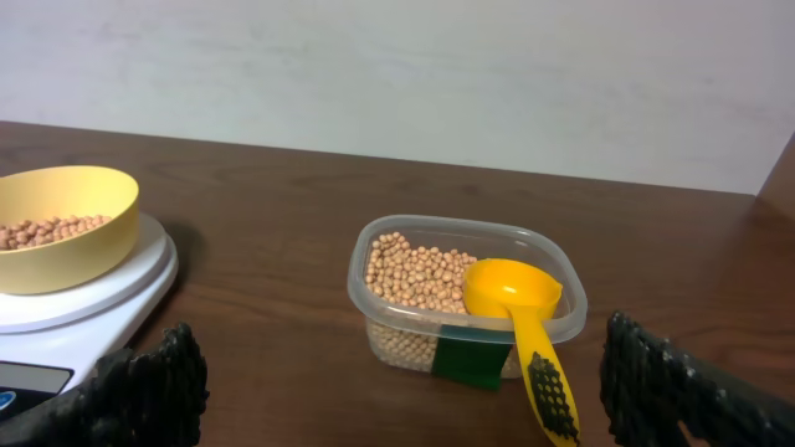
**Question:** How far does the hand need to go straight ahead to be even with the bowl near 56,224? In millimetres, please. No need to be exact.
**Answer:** 220 mm

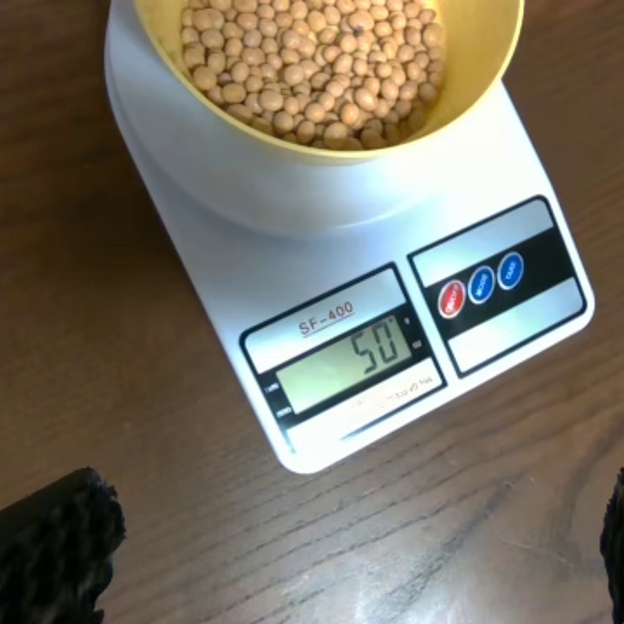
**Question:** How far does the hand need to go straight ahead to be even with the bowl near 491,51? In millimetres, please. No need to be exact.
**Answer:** 136 mm

